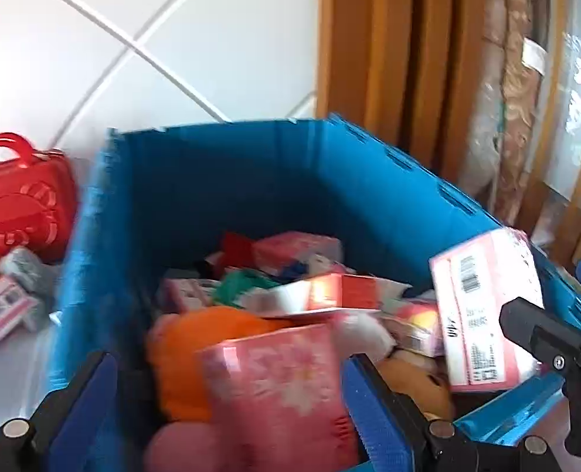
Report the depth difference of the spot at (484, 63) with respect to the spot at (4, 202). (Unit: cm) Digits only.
34.6
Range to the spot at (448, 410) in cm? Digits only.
24.1
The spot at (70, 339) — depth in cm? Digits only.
15.8
